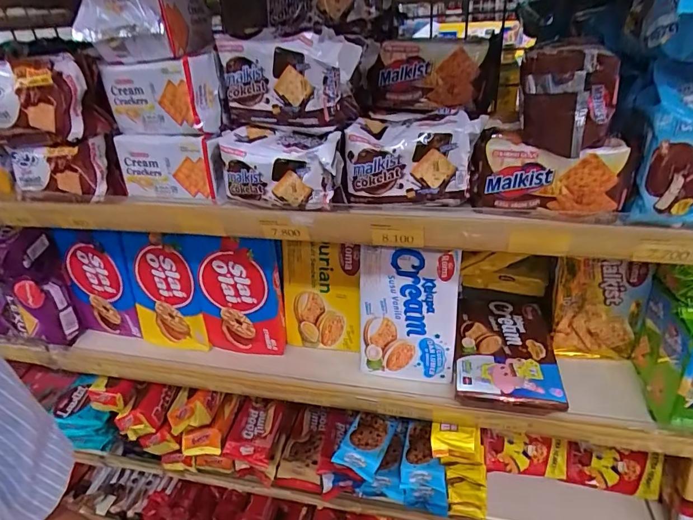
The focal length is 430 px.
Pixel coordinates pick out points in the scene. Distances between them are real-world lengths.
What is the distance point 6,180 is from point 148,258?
18.9cm

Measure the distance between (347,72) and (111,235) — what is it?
0.428m

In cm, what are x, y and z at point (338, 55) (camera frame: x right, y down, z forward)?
(-0.8, -19.7, 41.9)

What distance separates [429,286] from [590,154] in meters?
0.228

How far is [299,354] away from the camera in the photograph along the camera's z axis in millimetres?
659

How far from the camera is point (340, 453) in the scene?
623 mm

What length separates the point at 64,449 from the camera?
0.371 metres

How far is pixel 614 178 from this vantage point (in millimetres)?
367

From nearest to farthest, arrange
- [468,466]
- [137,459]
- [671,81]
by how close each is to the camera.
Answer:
[671,81] < [468,466] < [137,459]

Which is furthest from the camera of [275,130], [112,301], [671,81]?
[112,301]

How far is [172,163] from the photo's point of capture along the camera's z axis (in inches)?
18.84

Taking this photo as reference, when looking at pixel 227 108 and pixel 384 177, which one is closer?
pixel 384 177

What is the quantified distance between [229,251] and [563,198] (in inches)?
15.91

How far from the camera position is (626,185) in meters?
0.371

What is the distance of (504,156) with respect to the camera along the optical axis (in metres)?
0.392

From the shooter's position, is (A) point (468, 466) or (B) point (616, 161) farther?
(A) point (468, 466)

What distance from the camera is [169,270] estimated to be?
0.632 metres

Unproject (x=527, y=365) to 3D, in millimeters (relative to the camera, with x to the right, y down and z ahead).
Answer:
(225, 131, 541)

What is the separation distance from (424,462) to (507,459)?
206mm

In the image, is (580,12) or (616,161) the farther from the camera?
(580,12)

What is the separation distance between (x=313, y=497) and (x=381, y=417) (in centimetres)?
18.2

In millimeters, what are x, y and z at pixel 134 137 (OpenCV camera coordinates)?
(-236, -136, 483)

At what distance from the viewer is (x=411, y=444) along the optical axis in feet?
2.144
